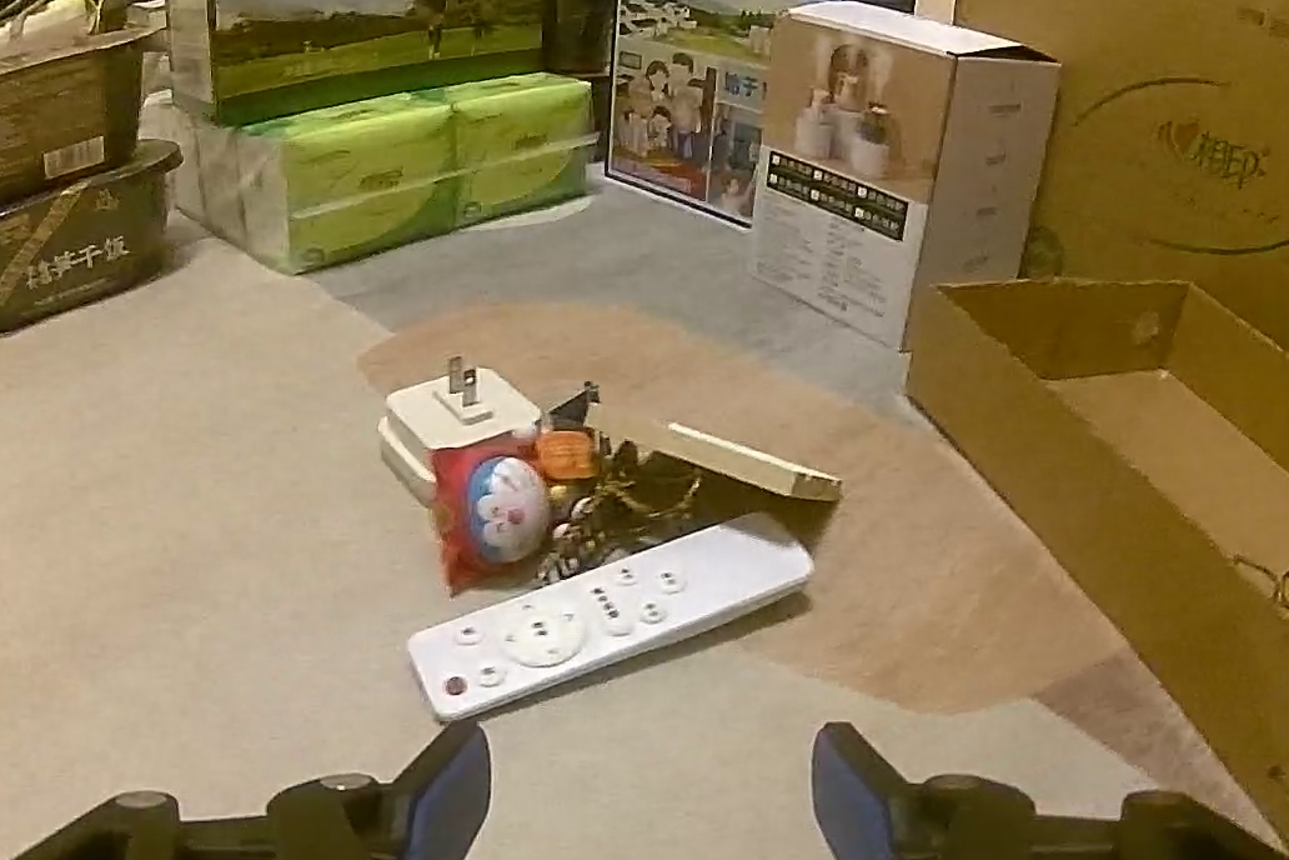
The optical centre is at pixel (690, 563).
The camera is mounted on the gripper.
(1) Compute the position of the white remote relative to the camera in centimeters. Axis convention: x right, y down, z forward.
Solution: [-3.8, 4.2, 31.0]
